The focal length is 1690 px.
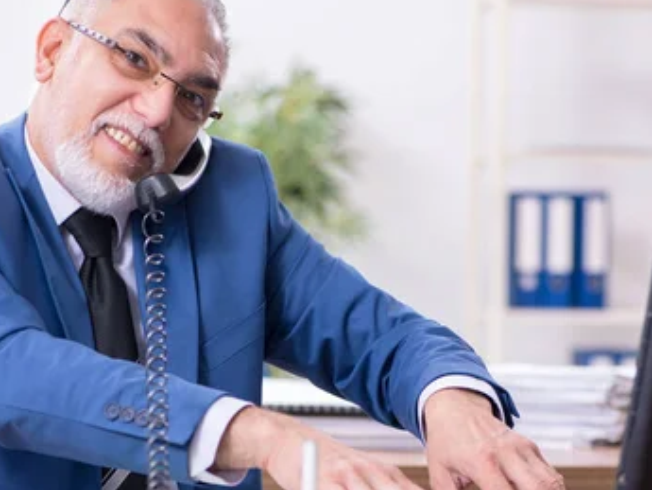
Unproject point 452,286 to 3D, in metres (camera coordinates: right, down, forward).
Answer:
(0.38, 0.13, 5.11)

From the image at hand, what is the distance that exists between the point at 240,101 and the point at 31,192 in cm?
270

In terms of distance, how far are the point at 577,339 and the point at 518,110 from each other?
2.37ft

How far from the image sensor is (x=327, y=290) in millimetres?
2263

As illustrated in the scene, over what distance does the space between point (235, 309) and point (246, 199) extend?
17 cm

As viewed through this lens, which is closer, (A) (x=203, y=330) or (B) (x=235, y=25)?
(A) (x=203, y=330)

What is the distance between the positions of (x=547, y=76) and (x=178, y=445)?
3766 millimetres

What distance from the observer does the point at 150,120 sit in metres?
2.08

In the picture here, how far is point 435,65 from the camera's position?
5.08 m

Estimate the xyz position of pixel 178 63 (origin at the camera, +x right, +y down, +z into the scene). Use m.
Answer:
(-0.18, -0.22, 2.09)

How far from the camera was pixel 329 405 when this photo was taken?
2.66m

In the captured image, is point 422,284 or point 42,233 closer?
point 42,233

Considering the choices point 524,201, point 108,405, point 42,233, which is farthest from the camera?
point 524,201

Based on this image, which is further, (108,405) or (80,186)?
(80,186)

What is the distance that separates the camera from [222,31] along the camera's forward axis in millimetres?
2169

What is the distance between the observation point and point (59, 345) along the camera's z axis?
1671mm

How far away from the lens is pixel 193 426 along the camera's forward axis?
5.16 feet

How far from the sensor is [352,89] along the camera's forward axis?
501 cm

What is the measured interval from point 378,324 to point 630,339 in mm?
3150

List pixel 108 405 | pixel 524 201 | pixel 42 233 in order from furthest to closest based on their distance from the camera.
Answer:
pixel 524 201
pixel 42 233
pixel 108 405

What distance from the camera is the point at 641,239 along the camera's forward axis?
208 inches

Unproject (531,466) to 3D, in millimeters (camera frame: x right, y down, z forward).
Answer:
(205, 220, 1683)

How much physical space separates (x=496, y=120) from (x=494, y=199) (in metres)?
0.23
